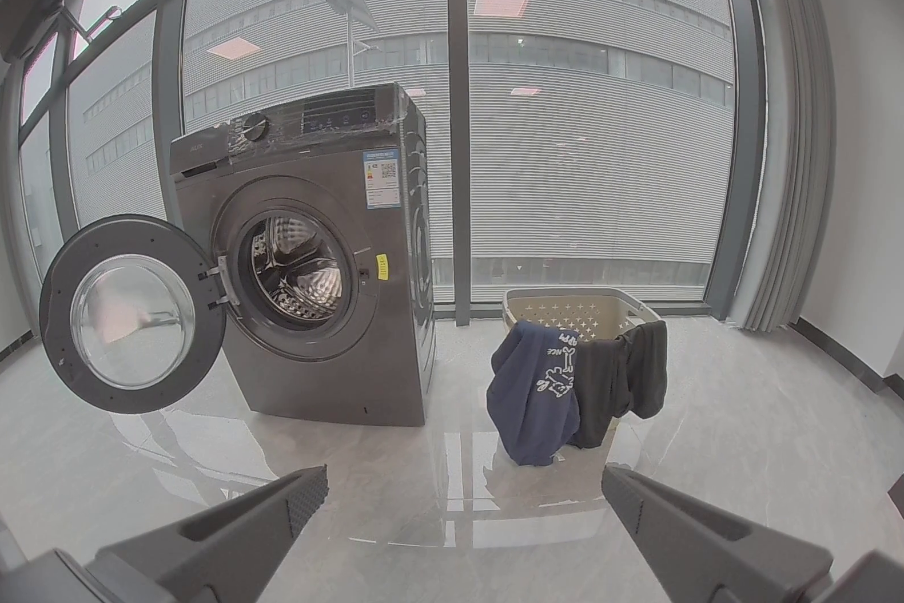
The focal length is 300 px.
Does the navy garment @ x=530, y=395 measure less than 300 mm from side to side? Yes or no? yes
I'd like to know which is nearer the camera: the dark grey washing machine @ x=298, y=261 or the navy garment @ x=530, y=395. the navy garment
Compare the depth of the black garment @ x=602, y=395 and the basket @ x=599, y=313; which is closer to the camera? the black garment
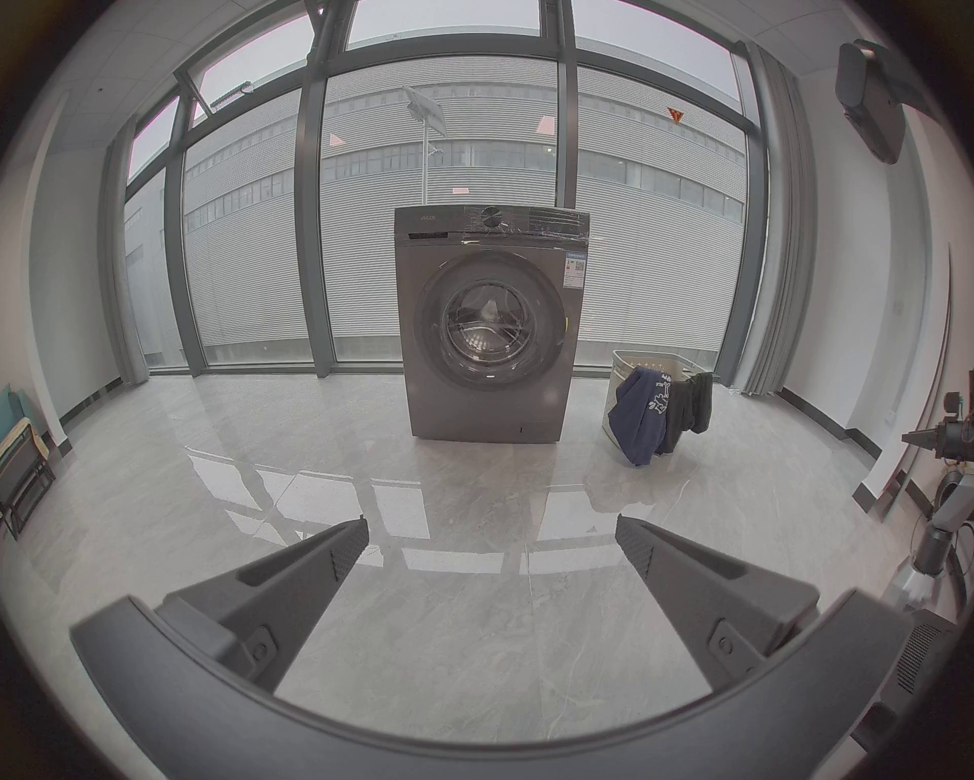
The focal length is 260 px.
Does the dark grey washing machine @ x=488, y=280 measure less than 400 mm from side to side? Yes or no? no
